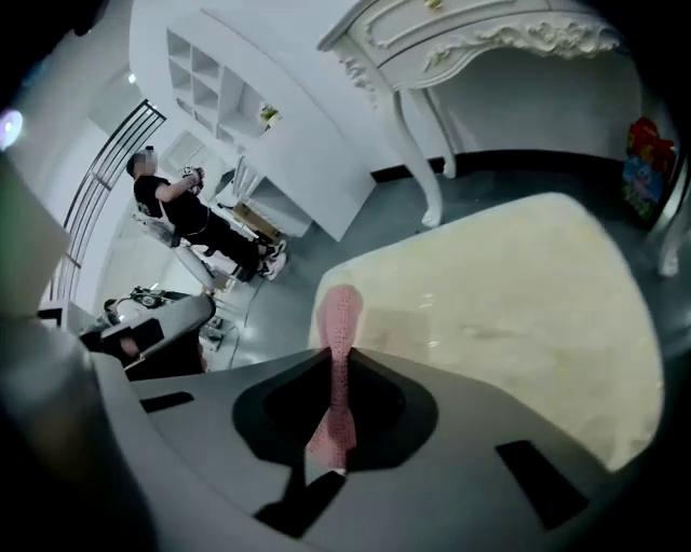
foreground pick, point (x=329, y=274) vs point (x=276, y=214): Point (x=329, y=274).
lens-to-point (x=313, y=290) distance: 101.9 centimeters.
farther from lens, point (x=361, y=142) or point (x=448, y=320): Point (x=361, y=142).
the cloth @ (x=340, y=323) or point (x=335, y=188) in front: The cloth @ (x=340, y=323).
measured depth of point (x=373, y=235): 90.2 centimeters.
